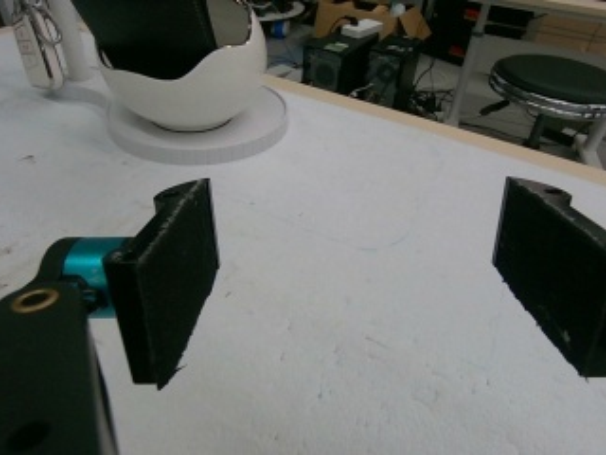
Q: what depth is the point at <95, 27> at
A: Approx. 30.8 centimeters.
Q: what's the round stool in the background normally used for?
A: sitting on
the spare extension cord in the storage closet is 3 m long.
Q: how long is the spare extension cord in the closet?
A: 3 m
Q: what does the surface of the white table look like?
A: it's scuffed, with small dents and faint marks.
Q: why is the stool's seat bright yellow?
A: it isn't, the seat is dark
